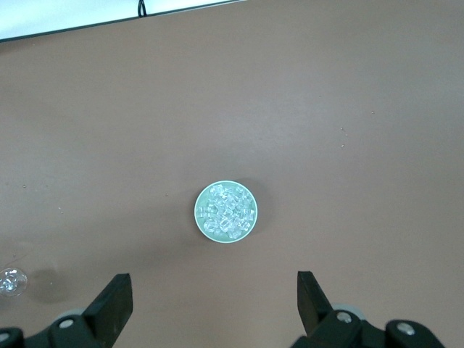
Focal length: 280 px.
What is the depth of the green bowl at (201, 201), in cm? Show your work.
Real size ≈ 13.4 cm
Edge pixels: (226, 180), (226, 243)
Size in pixels = 243 − 180 = 63 px
Distance = focal length × real size / size in pixels = 280 × 13.4 / 63 = 59.6 cm
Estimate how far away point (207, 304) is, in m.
0.66
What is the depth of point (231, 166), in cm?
64.1
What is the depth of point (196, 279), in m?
0.66
